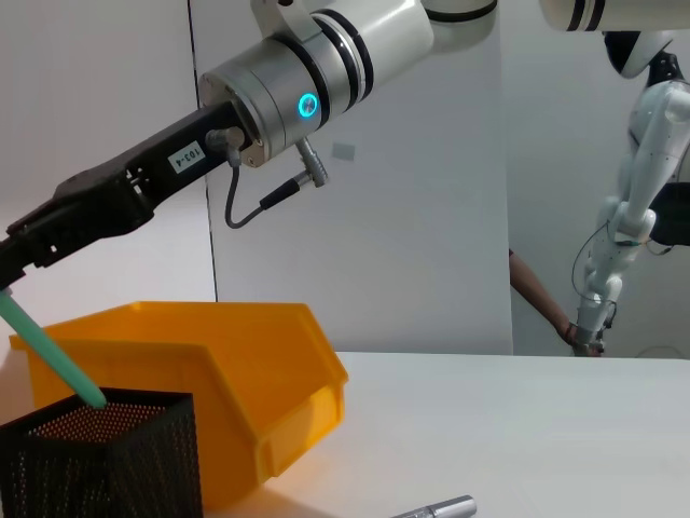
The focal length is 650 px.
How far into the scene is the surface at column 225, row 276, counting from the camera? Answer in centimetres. Around 91.4 centimetres.
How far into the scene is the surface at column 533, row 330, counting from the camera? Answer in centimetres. Around 242.0 centimetres.
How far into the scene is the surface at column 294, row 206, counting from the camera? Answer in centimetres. Around 87.5 centimetres.
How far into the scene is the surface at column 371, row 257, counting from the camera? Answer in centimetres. Around 85.5 centimetres.
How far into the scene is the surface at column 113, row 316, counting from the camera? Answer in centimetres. Around 59.0 centimetres.
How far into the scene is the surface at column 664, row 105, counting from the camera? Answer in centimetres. Around 169.9 centimetres.
